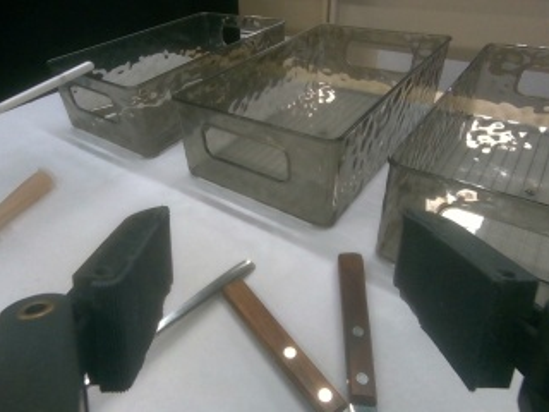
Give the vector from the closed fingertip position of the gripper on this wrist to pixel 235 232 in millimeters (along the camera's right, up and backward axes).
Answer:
(-31, -14, -174)

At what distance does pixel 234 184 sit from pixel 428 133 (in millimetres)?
155

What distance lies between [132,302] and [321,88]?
46.5 centimetres

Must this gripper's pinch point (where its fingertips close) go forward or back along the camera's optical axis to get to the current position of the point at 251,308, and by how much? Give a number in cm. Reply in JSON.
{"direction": "forward", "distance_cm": 10.9}

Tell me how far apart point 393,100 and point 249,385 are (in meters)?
0.24

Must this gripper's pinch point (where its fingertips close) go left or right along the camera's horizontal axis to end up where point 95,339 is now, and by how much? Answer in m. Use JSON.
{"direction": "left", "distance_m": 0.034}

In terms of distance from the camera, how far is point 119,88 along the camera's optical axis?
334 millimetres

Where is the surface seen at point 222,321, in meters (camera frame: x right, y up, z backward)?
(-0.032, -0.070, -0.225)

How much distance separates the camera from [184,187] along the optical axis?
13.13 inches

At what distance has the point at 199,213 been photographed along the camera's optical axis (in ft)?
1.00

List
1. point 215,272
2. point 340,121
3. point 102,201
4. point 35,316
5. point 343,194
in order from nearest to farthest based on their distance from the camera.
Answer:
1. point 35,316
2. point 215,272
3. point 343,194
4. point 102,201
5. point 340,121

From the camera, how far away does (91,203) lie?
32.1 centimetres

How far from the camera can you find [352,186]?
29.4 cm

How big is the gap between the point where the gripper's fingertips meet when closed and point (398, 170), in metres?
0.13

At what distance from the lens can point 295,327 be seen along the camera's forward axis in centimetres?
22.2

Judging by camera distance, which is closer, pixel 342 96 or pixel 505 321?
pixel 505 321

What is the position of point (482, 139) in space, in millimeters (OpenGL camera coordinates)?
(205, 65, -381)

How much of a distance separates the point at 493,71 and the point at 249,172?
11.05 inches

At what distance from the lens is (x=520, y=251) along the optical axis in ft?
0.86

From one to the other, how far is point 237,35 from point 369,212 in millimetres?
382

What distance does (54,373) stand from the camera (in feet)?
0.16

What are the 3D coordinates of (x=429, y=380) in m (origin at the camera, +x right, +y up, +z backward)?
(0.080, -0.090, -0.196)

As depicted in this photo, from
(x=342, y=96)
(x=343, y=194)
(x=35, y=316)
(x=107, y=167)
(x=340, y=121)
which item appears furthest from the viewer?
(x=342, y=96)

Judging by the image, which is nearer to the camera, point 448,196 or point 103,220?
point 448,196

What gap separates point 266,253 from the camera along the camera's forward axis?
269mm

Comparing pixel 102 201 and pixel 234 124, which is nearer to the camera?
pixel 234 124

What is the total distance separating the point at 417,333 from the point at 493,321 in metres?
0.16
